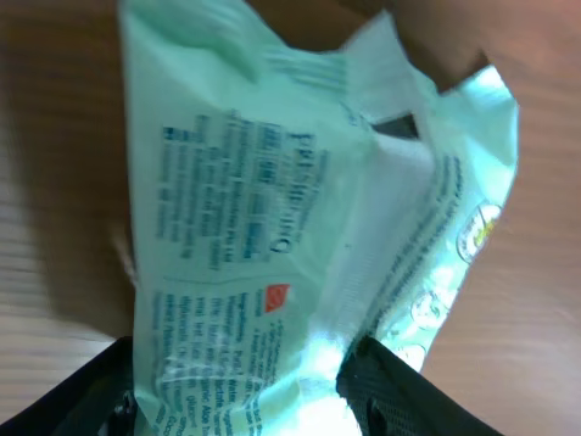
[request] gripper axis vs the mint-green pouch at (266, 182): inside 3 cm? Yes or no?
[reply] no
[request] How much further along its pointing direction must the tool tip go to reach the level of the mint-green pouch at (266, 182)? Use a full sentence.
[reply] Only counting the approach direction, the mint-green pouch at (266, 182) is forward of the fingertip plane by 0.6 cm.
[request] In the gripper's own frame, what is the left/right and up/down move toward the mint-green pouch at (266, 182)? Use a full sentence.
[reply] The alignment correction needed for the mint-green pouch at (266, 182) in gripper coordinates is 0.5 cm right and 4.3 cm up.
